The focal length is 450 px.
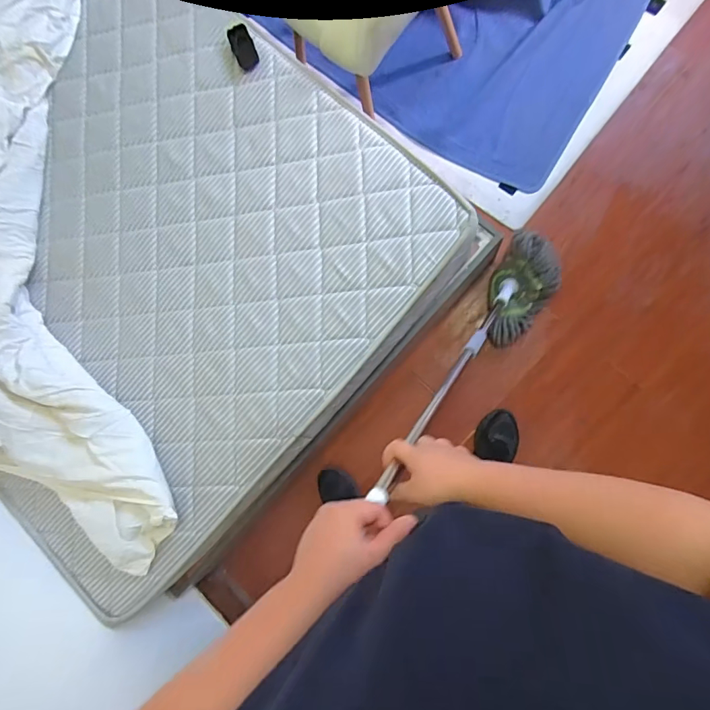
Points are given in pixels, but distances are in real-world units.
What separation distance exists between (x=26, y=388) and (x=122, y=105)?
2.404ft

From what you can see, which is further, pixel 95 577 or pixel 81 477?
pixel 95 577

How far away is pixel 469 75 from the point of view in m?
1.404

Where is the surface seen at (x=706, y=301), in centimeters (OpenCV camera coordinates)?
(99.3, -15.1, 126.0)

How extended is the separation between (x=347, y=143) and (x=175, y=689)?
100.3 centimetres

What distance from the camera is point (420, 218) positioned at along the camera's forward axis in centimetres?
96.7

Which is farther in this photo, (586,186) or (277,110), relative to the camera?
(586,186)

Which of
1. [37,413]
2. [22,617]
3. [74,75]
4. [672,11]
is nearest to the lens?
[22,617]

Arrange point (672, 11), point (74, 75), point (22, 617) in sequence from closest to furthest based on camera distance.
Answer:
point (22, 617), point (74, 75), point (672, 11)

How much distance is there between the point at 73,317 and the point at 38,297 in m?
0.100

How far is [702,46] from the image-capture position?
127.0cm

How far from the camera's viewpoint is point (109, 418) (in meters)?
0.990

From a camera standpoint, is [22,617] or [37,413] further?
[37,413]

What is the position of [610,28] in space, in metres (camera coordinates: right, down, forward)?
(0.746, -0.953, 1.303)

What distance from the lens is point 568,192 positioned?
4.348ft

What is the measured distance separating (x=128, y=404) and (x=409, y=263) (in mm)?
735

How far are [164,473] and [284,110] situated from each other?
2.899 ft

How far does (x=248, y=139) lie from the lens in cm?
106.8

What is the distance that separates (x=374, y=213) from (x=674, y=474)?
3.520ft

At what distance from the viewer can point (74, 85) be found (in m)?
1.153

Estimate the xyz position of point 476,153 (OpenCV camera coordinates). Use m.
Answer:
(0.377, -0.626, 1.385)

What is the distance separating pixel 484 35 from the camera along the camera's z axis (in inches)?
54.71

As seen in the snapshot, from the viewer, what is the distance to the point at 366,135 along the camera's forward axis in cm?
101.2
